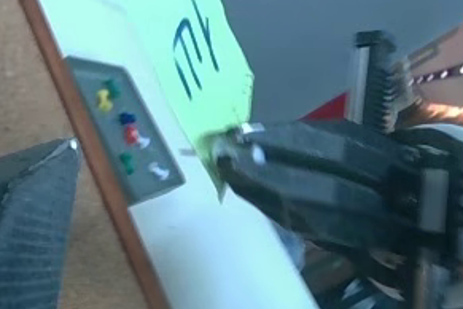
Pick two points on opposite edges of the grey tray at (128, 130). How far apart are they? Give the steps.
Actual span ~ 9.5 cm
Endpoints: (99, 62), (157, 195)
Apparent span = sqrt((157 - 99)**2 + (195 - 62)**2) = 145 px
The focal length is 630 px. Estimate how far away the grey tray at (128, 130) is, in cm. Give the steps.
Depth = focal length * actual span / apparent span = 630 * 9.5 / 145 = 41.3 cm
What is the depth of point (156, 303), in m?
0.284
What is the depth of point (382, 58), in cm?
21.9
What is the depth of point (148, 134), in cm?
41.4
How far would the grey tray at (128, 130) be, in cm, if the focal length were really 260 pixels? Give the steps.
Depth = focal length * actual span / apparent span = 260 * 9.5 / 145 = 17.0 cm
